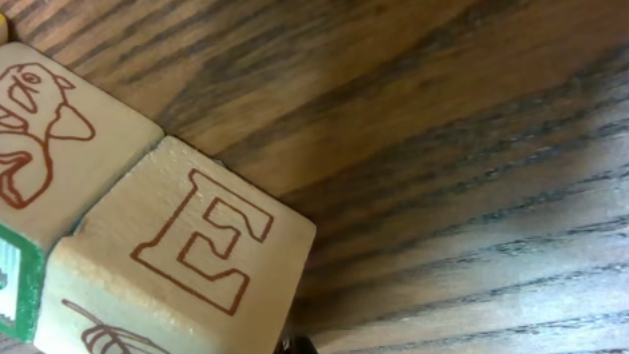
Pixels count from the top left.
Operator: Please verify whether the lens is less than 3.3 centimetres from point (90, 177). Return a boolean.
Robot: False
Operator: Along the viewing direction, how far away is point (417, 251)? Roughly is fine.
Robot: Roughly 8 centimetres
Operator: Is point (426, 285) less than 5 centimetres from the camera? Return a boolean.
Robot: False
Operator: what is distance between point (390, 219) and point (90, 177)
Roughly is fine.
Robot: Roughly 5 centimetres
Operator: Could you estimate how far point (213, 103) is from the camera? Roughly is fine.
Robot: Roughly 7 centimetres
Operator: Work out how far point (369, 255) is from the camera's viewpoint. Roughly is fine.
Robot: Roughly 8 centimetres
